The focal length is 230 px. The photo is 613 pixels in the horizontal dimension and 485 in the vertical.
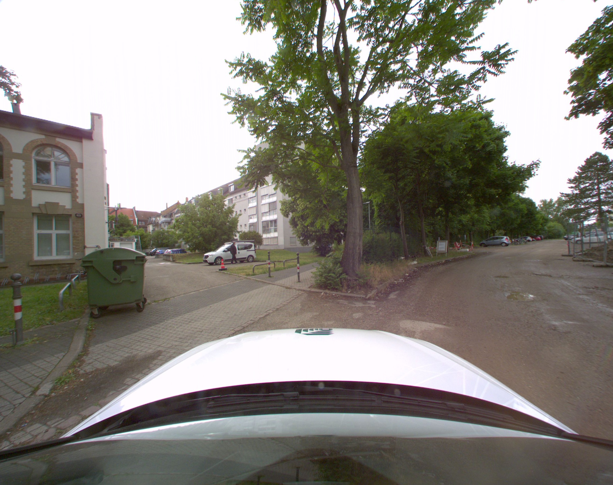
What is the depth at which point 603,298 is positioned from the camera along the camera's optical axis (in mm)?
5090

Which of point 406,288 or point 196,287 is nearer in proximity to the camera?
point 406,288

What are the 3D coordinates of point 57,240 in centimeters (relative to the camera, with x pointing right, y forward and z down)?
(-1304, 1181, -1)

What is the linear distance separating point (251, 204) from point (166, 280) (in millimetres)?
36367

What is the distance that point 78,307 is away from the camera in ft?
17.7

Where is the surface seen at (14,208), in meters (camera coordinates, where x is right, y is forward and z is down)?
(-13.81, 10.69, -1.49)

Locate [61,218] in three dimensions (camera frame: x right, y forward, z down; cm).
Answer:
(-1319, 1212, -118)

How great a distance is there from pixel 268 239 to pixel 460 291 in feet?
122

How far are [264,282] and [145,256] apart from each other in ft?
13.8

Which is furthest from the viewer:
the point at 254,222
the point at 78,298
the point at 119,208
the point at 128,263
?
the point at 254,222

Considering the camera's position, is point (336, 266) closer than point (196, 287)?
Yes

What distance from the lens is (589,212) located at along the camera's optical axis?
145 ft

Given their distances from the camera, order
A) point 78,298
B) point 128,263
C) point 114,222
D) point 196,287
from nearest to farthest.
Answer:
point 128,263
point 78,298
point 196,287
point 114,222

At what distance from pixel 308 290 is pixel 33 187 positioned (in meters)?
14.6

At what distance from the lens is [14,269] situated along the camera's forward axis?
1065 cm

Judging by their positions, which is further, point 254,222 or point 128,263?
point 254,222

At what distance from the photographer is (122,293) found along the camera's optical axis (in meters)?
4.92

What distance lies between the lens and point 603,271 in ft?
27.0

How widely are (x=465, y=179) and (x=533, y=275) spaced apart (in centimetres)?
795

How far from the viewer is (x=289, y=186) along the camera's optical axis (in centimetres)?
736

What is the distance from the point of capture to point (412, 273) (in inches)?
366

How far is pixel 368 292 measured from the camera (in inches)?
243

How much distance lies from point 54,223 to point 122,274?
37.1ft
